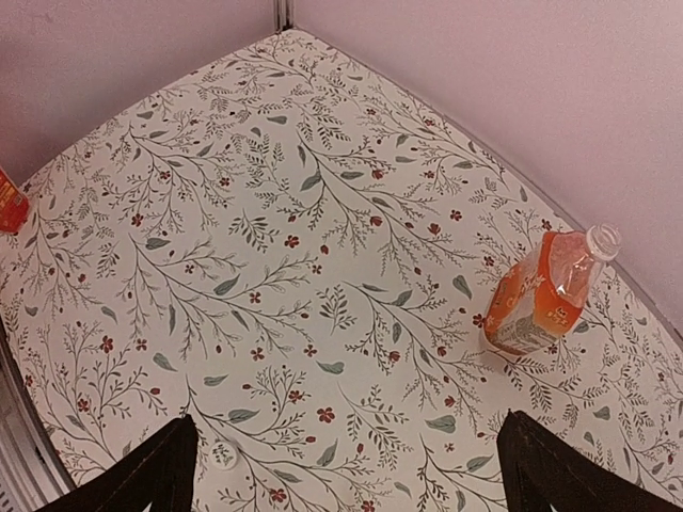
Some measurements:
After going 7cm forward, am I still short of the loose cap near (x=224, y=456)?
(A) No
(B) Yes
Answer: B
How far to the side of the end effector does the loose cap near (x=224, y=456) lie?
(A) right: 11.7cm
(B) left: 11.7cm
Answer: B
